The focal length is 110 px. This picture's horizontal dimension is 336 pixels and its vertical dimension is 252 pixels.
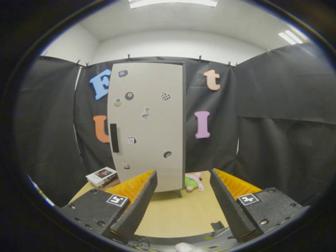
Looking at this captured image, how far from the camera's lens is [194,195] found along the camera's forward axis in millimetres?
639

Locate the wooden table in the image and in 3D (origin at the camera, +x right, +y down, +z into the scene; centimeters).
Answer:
(177, 213), at (3.1, 56.8, 46.4)

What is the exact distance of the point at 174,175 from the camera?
58.8 cm

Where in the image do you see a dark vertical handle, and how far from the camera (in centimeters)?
(114, 138), 52.1 centimeters

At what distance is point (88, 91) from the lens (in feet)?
3.358

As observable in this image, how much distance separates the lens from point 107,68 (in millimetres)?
1059

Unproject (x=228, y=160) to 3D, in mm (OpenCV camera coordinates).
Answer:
(705, 467, 1164)

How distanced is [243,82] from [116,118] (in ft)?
4.187

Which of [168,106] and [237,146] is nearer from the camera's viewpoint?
[168,106]

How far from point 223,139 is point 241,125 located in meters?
0.277

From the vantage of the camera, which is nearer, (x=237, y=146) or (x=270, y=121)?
(x=270, y=121)

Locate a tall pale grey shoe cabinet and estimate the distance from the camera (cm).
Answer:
(148, 122), 54.2 cm

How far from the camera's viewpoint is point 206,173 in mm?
981

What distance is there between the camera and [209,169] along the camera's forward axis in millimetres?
1169

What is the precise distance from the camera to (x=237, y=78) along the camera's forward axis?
1.073 m

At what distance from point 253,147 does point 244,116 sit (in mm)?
388

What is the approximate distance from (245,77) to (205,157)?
1124 millimetres

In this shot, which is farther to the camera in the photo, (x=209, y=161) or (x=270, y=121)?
(x=209, y=161)

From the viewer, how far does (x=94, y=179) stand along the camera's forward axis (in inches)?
25.24

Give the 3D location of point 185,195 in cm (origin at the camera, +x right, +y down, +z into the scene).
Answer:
(10.3, 55.4, 65.1)
